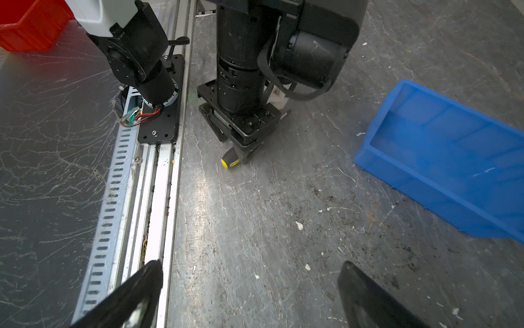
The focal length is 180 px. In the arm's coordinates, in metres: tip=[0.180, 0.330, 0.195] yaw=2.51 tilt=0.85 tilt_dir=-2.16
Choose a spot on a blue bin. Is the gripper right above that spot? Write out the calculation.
Blue bin: pixel (437, 149)
Going straight down, the gripper lands at: (257, 250)
Gap right in the picture ≈ 0.292 m
Gap up in the picture ≈ 0.137 m
Picture right, in the arm's axes = (cos(yaw), sin(yaw)) = (cos(2.51), sin(2.51)) = (-0.807, 0.590)
Picture up, in the arm's axes = (-sin(yaw), cos(yaw)) = (-0.590, -0.807)
Move = gap right × picture right + gap up × picture up = 0.292 × (-0.807, 0.590) + 0.137 × (-0.590, -0.807) = (-0.316, 0.062) m
New position = tip + move = (0.180, 0.330) + (-0.316, 0.062) = (-0.136, 0.392) m
Distance to move = √((-0.316)² + 0.062²) = 0.322 m
Lined up (within 0.02 m)? 0.322 ≥ 0.02, so no
